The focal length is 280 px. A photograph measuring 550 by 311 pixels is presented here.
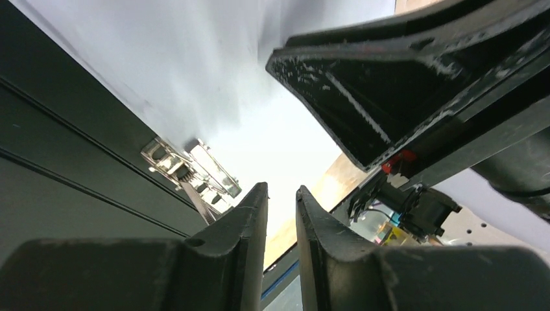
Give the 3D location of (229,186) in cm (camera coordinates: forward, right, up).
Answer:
(20.6, -3.7, -2.3)

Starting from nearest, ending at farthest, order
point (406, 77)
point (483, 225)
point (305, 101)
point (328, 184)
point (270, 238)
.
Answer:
1. point (406, 77)
2. point (305, 101)
3. point (270, 238)
4. point (328, 184)
5. point (483, 225)

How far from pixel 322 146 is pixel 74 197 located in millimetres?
215

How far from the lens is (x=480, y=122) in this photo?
0.357ft

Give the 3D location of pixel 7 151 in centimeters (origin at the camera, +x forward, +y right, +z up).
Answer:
(10.1, -9.9, 0.2)

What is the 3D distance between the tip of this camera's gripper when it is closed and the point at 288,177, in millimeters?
127

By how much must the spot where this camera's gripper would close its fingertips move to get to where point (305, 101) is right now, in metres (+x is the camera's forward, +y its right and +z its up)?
(0.006, 0.014, 0.049)

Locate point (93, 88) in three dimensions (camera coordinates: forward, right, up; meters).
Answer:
(0.109, -0.074, 0.026)

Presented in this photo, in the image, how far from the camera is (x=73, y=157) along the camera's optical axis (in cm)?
11.9

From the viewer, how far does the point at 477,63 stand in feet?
0.32

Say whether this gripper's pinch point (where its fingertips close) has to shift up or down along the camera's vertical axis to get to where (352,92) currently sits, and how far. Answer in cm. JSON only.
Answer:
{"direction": "up", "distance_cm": 5.0}

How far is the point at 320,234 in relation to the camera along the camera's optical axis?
0.266 ft

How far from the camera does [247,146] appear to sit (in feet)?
0.66

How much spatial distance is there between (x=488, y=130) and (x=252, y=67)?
11.9cm

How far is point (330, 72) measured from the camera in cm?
13.7

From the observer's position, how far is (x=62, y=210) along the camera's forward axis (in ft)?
0.42

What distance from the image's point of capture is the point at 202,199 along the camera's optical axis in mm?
173

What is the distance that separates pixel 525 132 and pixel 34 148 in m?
0.18

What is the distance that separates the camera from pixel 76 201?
5.13 inches

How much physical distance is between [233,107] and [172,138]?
0.04 metres

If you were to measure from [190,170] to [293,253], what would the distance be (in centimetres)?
29.4

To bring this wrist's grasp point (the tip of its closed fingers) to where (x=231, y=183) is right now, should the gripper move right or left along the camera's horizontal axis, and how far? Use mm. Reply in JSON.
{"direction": "left", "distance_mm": 35}

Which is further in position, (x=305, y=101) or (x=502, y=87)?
(x=305, y=101)

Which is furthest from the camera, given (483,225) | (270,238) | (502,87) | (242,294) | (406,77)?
(483,225)

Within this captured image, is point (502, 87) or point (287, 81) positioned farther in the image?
point (287, 81)

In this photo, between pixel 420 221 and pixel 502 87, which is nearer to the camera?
pixel 502 87

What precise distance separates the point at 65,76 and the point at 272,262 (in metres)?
0.34
